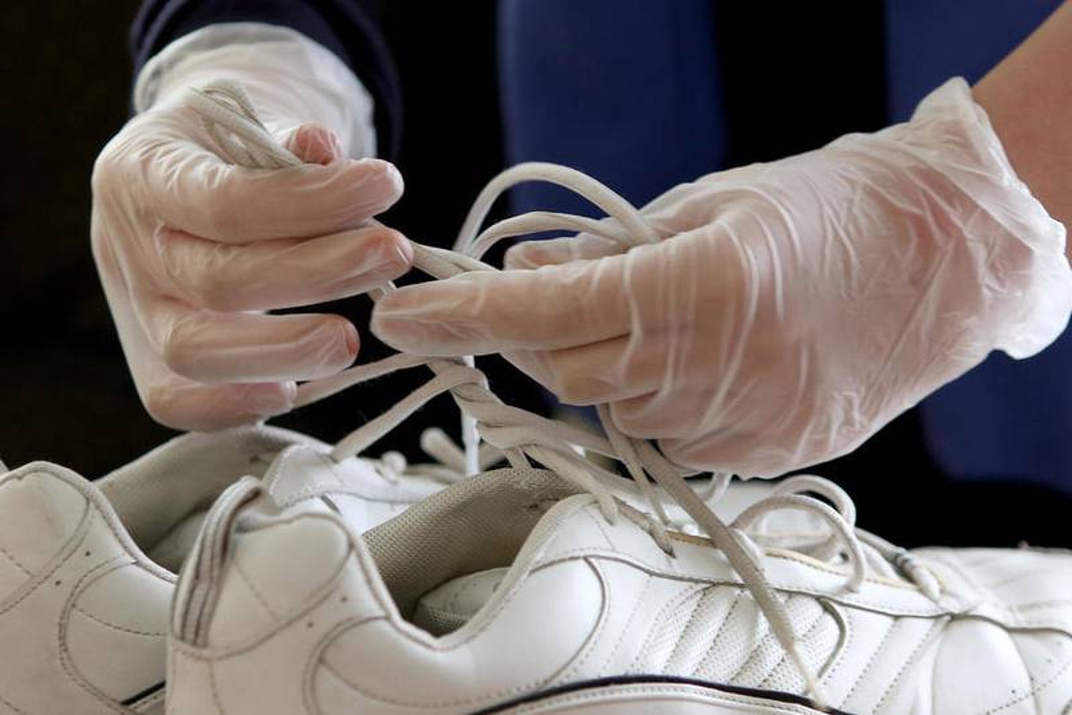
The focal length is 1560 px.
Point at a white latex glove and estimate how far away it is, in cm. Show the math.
Position in the image: (241, 229)
Edge pixels: (205, 426), (278, 28)
Apparent size = √((278 − 205)² + (426 − 28)²) = 405 px
Actual size ≈ 11.5 cm
Distance from the camera = focal length × actual size / apparent size = 1560 × 11.5 / 405 = 44.3 cm
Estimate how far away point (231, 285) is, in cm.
42.6
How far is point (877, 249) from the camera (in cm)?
41.0
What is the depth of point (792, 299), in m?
0.399
